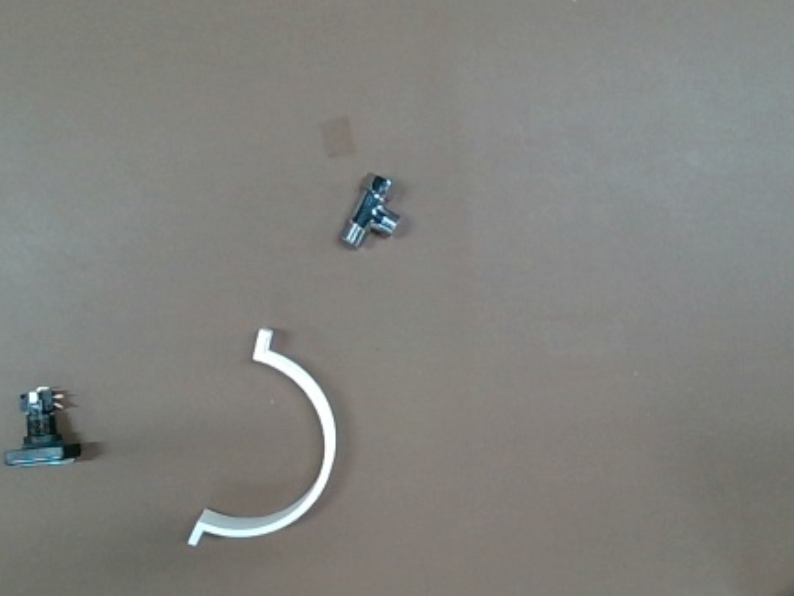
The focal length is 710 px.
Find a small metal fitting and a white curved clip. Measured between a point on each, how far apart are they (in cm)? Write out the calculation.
Small metal fitting: at (43, 450), depth ~ 58.9 cm
White curved clip: at (215, 523), depth ~ 60.3 cm
Offset in the image plane ~ 15.5 cm
Depth offset = 60.3 - 58.9 = 1.4 cm
Total distance = sqrt(offset in the image plane**2 + depth offset**2) = sqrt(15.5**2 + 1.4**2) = 15.6 cm
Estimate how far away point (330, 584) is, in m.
0.626
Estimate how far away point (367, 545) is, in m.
0.621
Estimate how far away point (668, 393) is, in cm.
60.4
